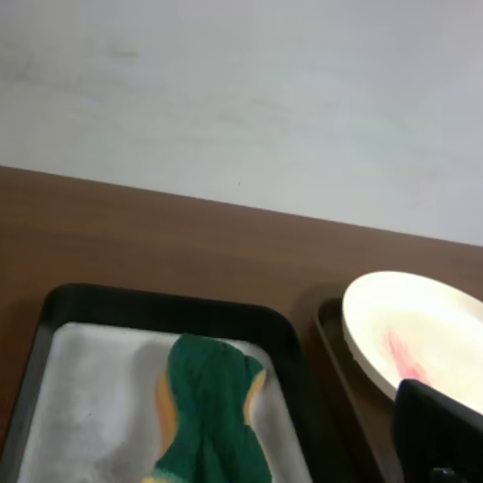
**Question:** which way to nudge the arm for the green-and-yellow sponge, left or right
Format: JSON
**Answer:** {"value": "right"}

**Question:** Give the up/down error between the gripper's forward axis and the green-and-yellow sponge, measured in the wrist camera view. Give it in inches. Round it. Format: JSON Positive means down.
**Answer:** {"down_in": 6}

